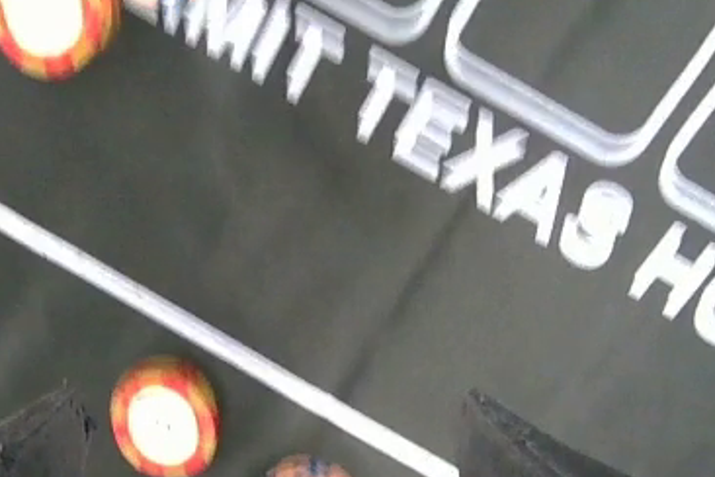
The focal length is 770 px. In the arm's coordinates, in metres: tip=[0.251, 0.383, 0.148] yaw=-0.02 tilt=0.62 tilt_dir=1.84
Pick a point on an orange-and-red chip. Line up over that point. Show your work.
Orange-and-red chip: at (163, 411)
Where the gripper would land: (343, 265)
Gap right in the picture: about -0.063 m
Gap up in the picture: about -0.054 m
Picture right, in the arm's axes = (cos(yaw), sin(yaw)) = (cos(-0.02), sin(-0.02)) = (1.000, -0.020)
Picture up, in the arm's axes = (-sin(yaw), cos(yaw)) = (0.020, 1.000)
Move = gap right * picture right + gap up * picture up = -0.063 * (1.000, -0.020) + (-0.054) * (0.020, 1.000) = (-0.064, -0.053) m
Target = tip + move = (0.251, 0.383) + (-0.064, -0.053) = (0.187, 0.330) m
Length of the move = sqrt((-0.064)^2 + (-0.053)^2) = 0.083 m
Lined up before moving (within 0.02 m)? 0.083 >= 0.02, so no
